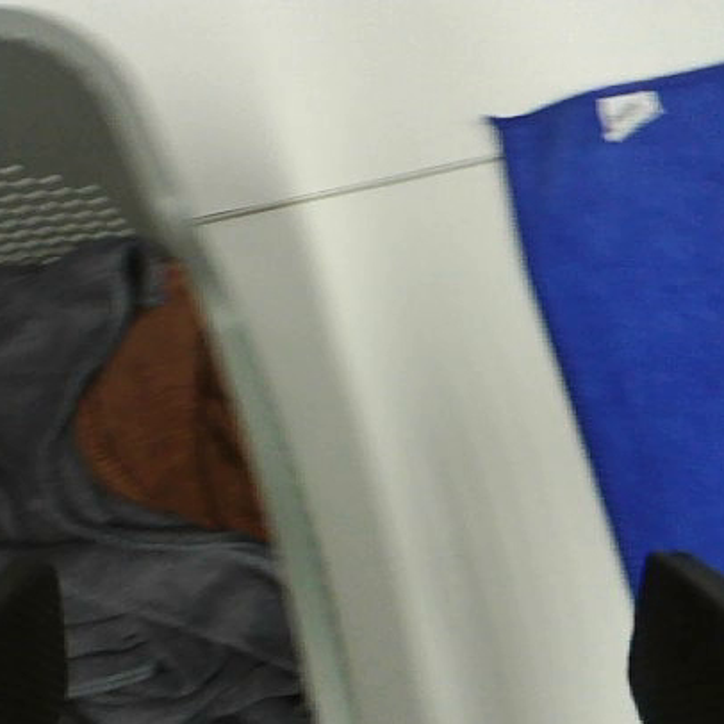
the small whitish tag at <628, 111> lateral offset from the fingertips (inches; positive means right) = +5.8
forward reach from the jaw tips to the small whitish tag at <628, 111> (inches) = 14.2
